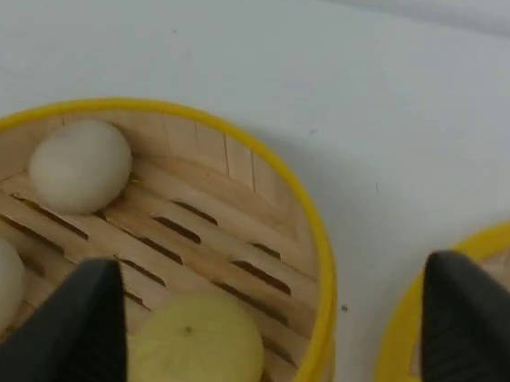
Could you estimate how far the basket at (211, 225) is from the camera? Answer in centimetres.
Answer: 42
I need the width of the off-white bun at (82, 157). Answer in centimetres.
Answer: 5
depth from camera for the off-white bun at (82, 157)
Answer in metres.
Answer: 0.41
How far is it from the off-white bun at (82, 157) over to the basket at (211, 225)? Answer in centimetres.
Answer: 7
